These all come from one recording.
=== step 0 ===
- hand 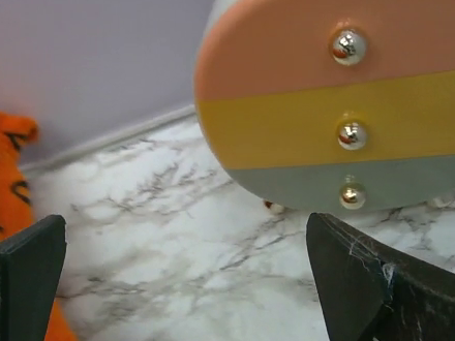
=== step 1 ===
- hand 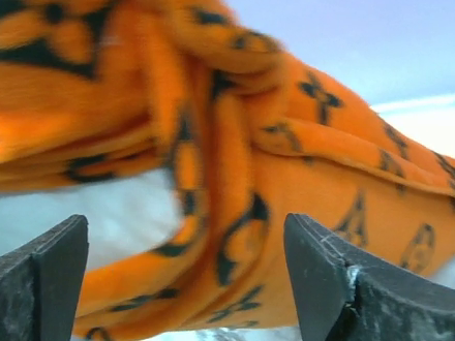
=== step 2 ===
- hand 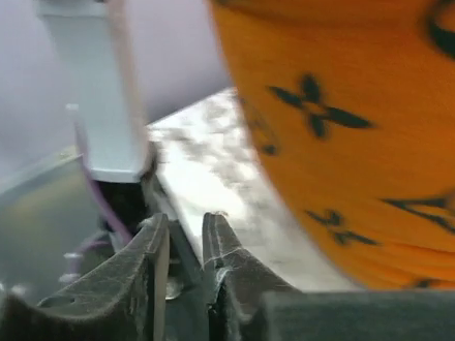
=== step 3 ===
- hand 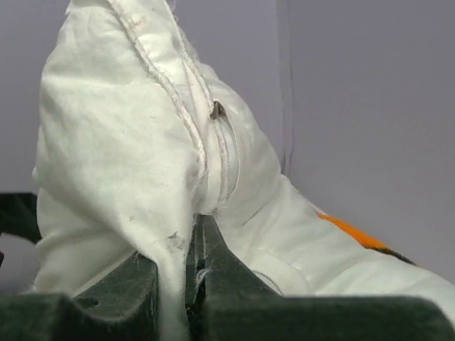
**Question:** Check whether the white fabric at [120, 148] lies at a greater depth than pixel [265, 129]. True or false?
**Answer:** false

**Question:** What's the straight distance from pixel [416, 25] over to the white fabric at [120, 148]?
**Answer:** 584 millimetres

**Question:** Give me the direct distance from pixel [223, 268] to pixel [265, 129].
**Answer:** 872 millimetres

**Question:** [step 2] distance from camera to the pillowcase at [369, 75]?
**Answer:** 182 millimetres

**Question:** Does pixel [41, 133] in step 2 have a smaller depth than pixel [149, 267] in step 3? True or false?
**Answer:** false

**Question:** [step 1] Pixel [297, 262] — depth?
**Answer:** 132 millimetres

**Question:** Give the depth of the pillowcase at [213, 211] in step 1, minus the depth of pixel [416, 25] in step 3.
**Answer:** -367 millimetres

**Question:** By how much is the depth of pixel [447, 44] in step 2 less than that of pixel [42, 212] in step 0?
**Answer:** 368 millimetres

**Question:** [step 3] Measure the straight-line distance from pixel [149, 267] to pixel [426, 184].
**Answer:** 668 millimetres

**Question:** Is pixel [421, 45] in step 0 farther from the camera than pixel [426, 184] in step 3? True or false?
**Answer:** false

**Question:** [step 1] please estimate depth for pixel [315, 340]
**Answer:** 113 millimetres

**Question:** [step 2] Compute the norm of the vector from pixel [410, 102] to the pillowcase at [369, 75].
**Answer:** 22 millimetres

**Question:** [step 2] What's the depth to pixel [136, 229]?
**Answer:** 451 millimetres

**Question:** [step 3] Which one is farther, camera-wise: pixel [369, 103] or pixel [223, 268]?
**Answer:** pixel [369, 103]

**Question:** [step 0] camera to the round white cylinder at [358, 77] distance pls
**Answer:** 268 millimetres

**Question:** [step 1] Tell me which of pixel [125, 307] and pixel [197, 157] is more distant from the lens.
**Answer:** pixel [125, 307]

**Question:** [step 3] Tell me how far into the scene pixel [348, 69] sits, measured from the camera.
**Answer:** 736 millimetres

